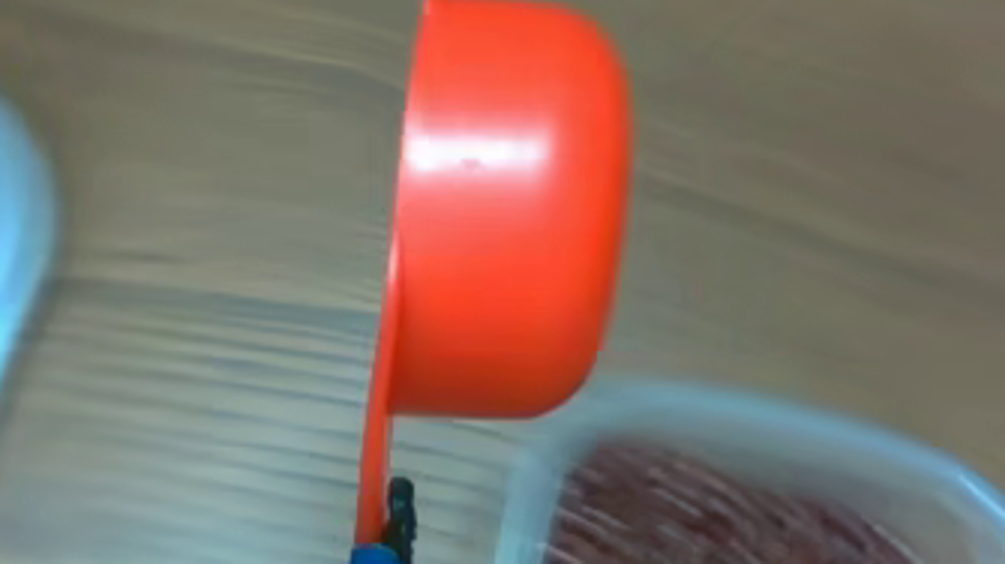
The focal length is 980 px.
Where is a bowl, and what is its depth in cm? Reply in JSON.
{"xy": [787, 448], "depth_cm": 31.9}
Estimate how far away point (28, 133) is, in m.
0.390
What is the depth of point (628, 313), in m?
0.382
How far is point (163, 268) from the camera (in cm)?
37.5
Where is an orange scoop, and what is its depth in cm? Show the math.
Position in the image: (514, 154)
Edge pixels: (392, 264), (612, 292)
Apparent size = √((612 - 392)² + (292 - 264)²) = 222 px
True size ≈ 2.6 cm
Depth = focal length · true size / apparent size = 980 · 2.6 / 222 = 11.5 cm
